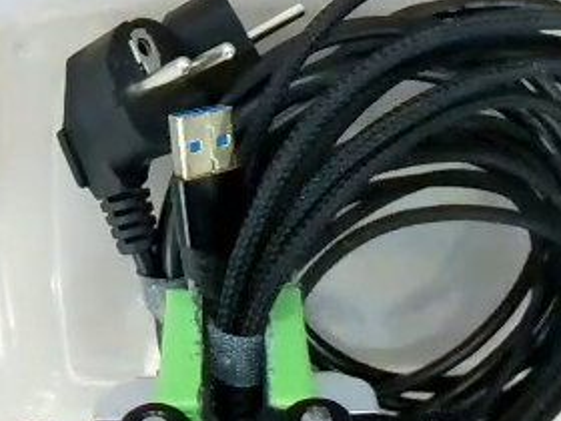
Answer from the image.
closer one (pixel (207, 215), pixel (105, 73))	pixel (207, 215)
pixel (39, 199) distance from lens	24.2 cm
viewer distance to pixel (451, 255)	26.4 cm
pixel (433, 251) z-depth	26.3 cm
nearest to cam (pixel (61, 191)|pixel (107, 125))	pixel (107, 125)
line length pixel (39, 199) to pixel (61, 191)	0.8 cm
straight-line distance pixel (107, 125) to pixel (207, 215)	5.7 cm
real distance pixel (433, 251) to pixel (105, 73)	14.2 cm
